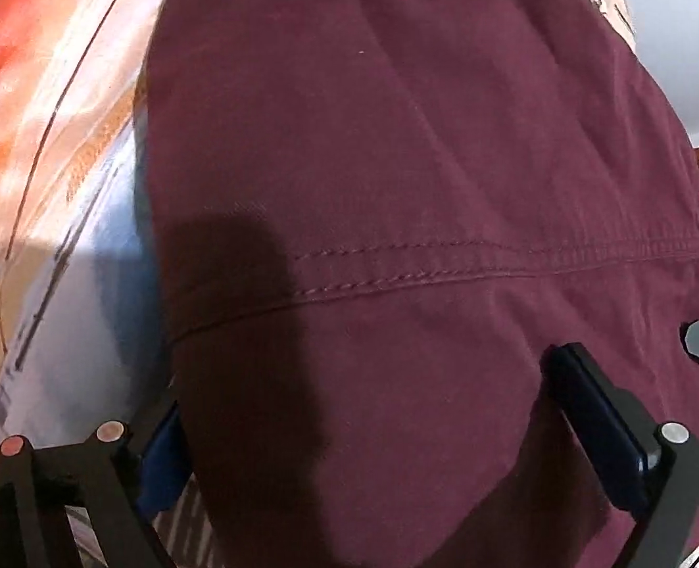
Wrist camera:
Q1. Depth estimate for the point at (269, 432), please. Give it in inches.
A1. The camera is 2.9 inches from the point at (269, 432).

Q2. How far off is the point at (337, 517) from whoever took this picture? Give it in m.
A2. 0.071 meters, roughly.

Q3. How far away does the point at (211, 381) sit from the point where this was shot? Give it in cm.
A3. About 7.7 centimeters from the camera.

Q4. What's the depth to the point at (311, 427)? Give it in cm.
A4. 7.4 centimeters.

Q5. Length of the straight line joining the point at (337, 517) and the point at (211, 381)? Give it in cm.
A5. roughly 3.6 centimeters

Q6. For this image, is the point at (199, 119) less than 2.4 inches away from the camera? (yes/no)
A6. no

